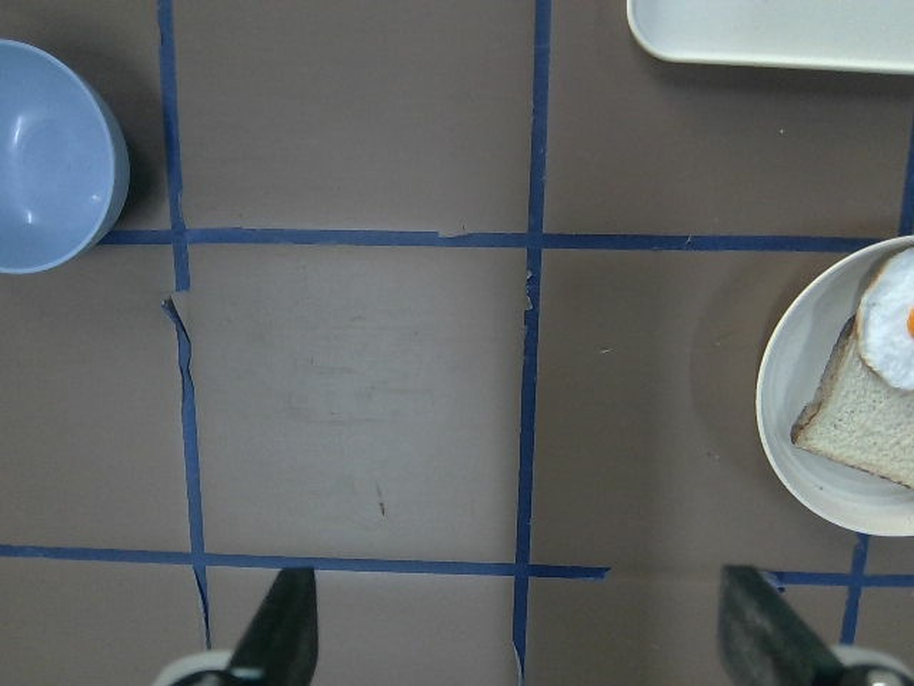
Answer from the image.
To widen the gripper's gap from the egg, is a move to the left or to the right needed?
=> Left.
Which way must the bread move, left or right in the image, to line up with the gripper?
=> Left.
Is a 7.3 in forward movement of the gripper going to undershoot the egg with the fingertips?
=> Yep.
